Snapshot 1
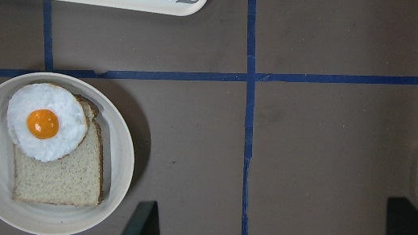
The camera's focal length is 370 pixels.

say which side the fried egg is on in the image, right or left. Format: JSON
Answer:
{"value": "left"}
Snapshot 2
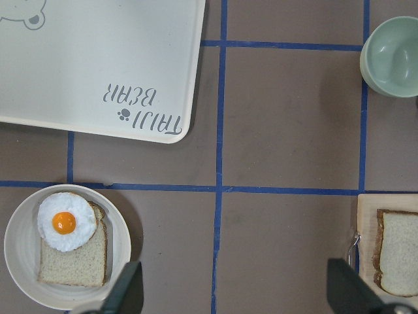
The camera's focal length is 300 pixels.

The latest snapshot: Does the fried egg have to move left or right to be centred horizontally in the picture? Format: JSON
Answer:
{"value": "right"}
